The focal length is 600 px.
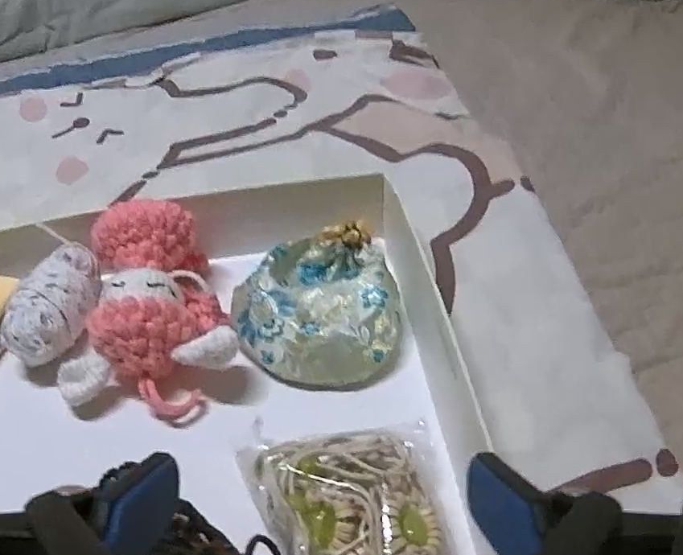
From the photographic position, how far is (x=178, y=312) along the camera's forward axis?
29.4cm

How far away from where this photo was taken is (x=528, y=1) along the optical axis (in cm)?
73.1

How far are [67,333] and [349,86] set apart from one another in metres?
0.332

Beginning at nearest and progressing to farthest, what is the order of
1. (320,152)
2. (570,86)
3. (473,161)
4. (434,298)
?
(434,298)
(473,161)
(320,152)
(570,86)

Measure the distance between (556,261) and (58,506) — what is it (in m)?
0.320

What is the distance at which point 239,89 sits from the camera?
53.2 centimetres

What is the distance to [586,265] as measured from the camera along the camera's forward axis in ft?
1.297

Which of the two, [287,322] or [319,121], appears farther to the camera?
[319,121]

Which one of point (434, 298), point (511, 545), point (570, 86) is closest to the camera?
point (511, 545)

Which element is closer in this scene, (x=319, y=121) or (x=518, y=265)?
(x=518, y=265)

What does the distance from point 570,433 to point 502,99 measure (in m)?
0.372

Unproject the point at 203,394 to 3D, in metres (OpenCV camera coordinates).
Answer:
(-0.072, 0.061, 0.303)

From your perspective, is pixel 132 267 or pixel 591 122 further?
pixel 591 122

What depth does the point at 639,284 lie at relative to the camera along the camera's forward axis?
15.01 inches

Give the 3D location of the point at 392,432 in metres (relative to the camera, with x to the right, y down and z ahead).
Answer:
(0.025, 0.076, 0.287)

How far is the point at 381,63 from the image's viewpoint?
54.8 centimetres

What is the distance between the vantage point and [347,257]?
33.8cm

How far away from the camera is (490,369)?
30.1 centimetres

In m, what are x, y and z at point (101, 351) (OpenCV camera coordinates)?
(-0.123, 0.037, 0.288)

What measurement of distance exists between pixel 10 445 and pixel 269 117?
1.102 feet

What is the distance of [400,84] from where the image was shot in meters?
0.518

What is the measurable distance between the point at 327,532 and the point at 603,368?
16.5 centimetres

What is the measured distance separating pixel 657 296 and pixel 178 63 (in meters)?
0.493
